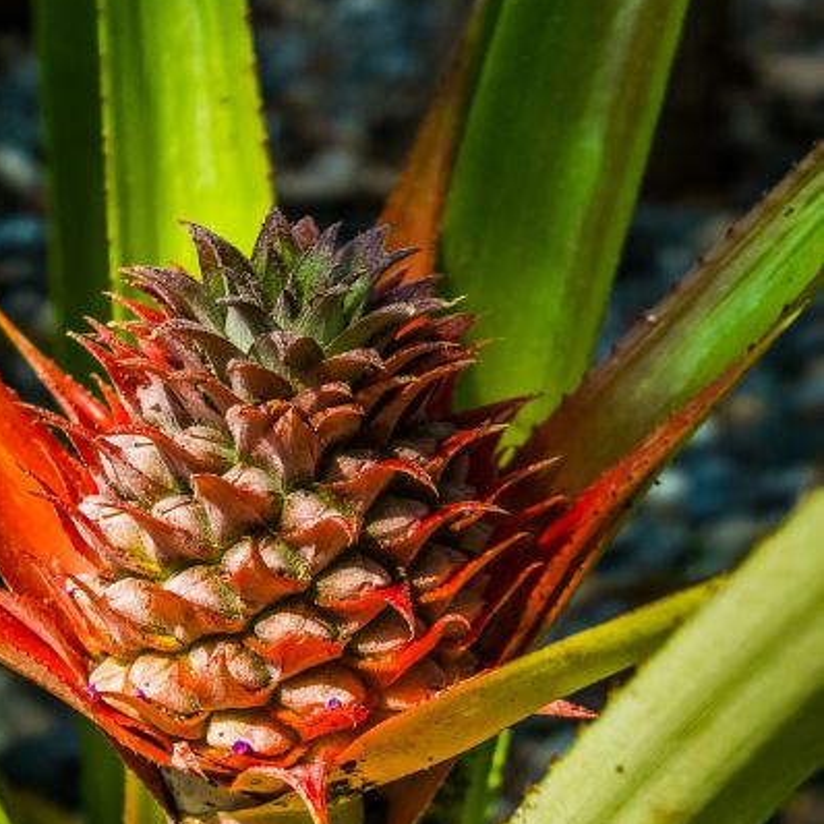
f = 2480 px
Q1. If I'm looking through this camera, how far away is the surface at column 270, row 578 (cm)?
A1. 50.1 cm

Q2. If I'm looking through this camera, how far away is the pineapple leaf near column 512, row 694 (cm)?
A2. 46.7 cm

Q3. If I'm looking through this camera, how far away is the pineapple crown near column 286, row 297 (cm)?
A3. 51.6 cm

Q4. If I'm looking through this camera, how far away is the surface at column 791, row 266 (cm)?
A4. 56.2 cm

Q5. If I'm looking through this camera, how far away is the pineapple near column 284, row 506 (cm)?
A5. 50.9 cm

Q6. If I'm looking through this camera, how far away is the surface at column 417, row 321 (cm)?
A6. 53.3 cm

